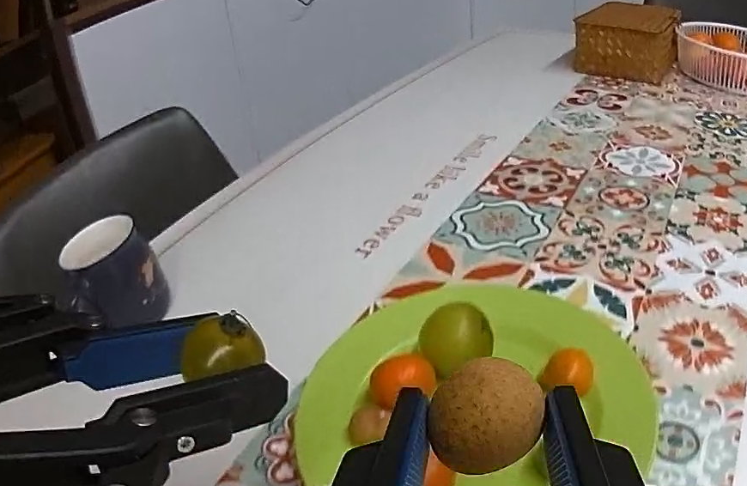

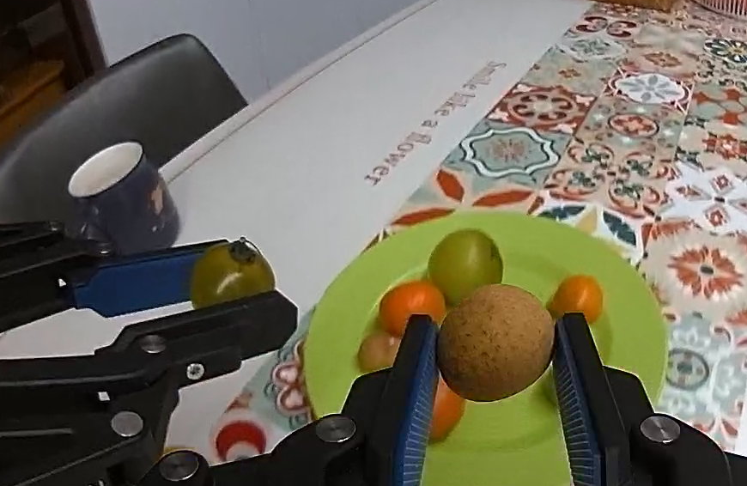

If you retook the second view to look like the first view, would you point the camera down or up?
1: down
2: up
2
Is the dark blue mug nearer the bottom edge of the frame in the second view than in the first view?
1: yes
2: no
2
